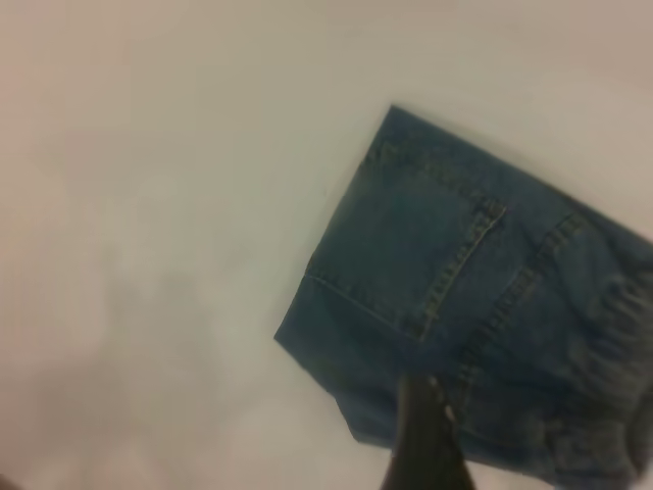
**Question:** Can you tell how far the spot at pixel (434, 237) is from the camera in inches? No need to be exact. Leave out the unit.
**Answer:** 18

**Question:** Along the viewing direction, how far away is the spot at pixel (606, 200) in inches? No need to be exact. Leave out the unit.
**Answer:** 18

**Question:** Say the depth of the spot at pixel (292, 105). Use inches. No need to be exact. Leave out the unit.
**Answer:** 19

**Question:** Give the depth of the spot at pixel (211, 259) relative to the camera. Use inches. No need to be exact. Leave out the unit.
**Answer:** 20

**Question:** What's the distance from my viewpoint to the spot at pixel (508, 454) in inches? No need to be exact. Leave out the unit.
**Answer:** 17

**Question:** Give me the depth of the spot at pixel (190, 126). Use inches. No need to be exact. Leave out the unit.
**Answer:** 20

